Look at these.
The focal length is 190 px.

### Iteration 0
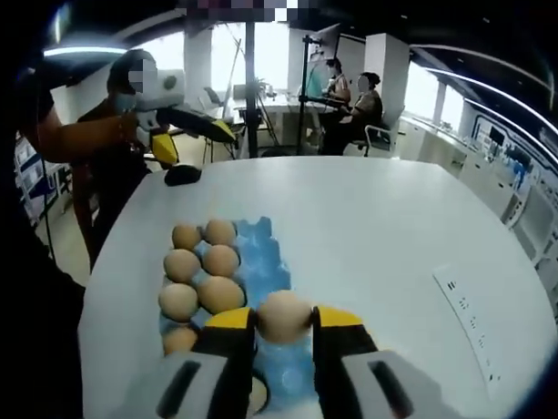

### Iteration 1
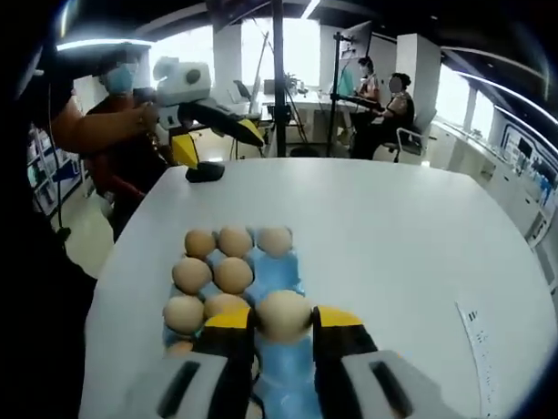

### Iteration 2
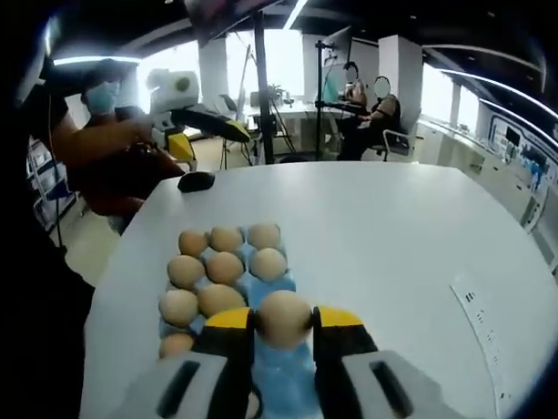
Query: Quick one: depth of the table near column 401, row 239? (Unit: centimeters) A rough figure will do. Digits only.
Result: 27
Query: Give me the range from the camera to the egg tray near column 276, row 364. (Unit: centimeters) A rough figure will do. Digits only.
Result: 12
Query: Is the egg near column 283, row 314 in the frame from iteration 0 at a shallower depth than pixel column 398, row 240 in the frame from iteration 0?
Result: yes
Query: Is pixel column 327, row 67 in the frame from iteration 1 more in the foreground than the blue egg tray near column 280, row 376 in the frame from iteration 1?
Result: no
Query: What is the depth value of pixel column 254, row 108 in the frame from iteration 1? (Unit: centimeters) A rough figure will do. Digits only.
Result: 49
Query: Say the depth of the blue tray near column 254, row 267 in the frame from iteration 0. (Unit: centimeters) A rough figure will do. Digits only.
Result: 21
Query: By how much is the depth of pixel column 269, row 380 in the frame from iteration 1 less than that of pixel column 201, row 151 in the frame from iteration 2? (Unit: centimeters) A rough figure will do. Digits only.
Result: 317
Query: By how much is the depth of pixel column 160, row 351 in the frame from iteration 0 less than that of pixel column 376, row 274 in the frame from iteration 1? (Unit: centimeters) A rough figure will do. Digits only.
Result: 9
